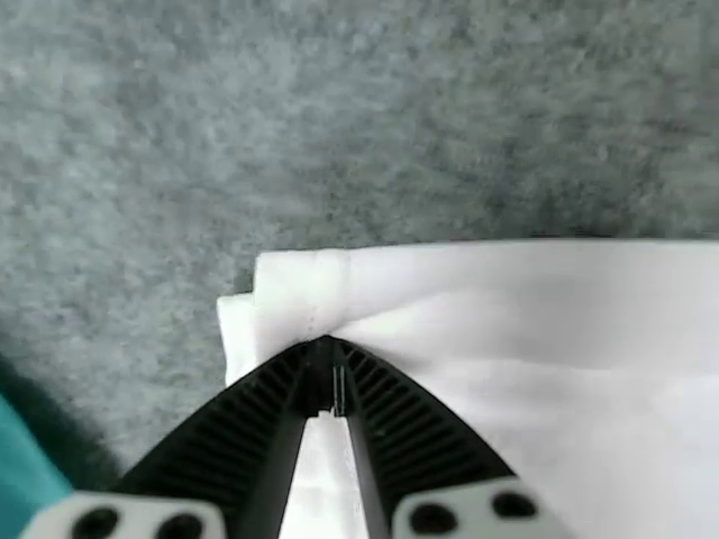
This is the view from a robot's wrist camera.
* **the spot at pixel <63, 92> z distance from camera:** 0.091 m.
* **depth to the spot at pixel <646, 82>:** 0.092 m.
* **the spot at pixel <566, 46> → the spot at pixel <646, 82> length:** 0.016 m.
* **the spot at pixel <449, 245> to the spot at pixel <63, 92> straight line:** 0.078 m.
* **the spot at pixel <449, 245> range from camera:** 0.105 m.
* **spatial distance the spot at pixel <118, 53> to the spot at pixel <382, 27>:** 0.046 m.
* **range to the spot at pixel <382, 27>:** 0.087 m.
